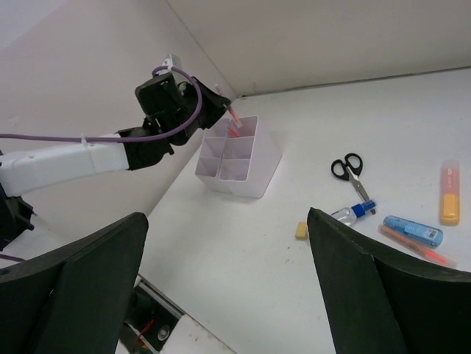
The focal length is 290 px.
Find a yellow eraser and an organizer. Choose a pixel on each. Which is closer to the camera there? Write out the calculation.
Yellow eraser: pixel (302, 231), depth ~ 56.1 cm
Organizer: pixel (238, 166), depth ~ 71.3 cm
Compare the depths: 56.1 < 71.3
Answer: yellow eraser
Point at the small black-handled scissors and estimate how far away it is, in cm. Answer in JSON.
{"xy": [352, 169], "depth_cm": 59.3}
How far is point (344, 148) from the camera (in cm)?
64.9
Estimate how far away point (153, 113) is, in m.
0.492
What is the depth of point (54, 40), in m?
0.741
